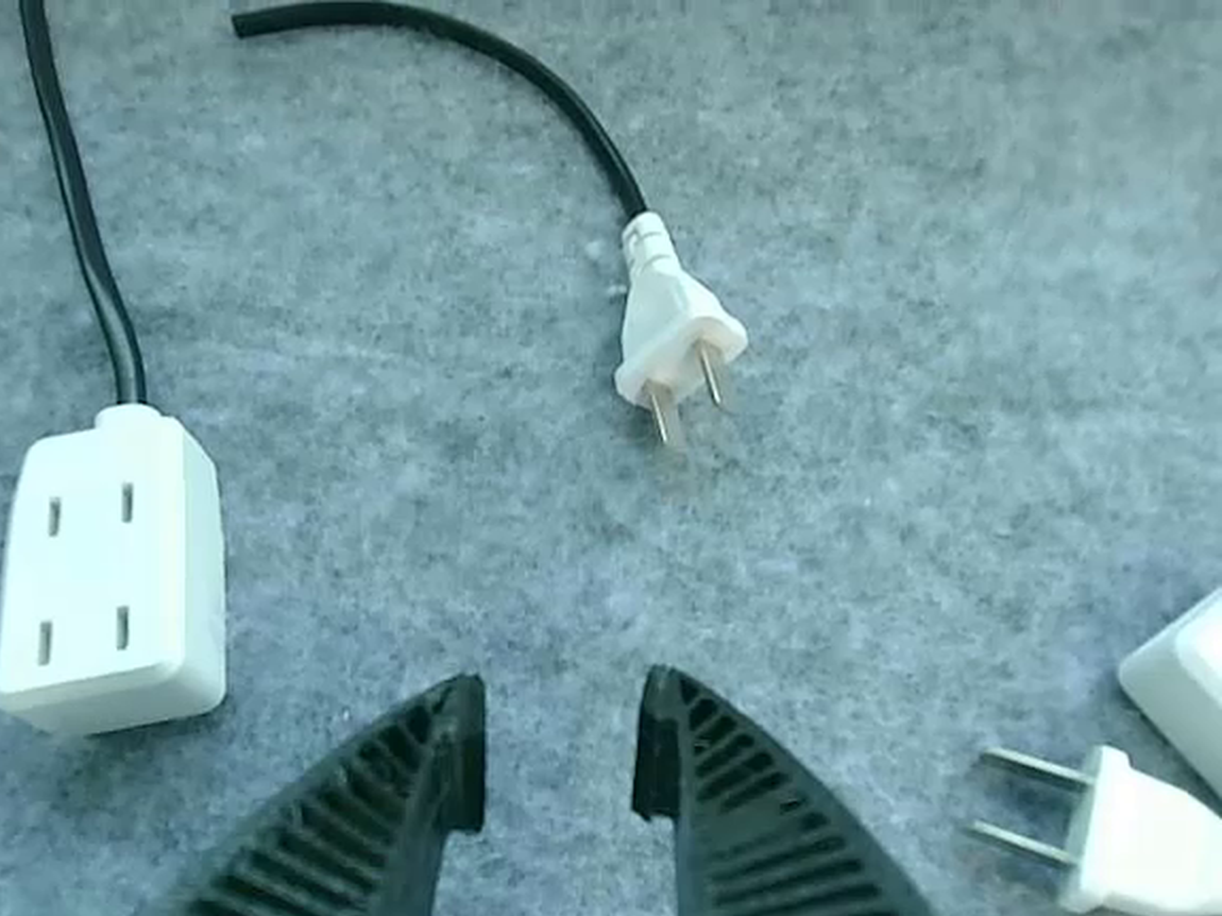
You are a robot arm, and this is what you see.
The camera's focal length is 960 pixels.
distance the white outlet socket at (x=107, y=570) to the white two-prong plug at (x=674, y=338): 10.2 cm
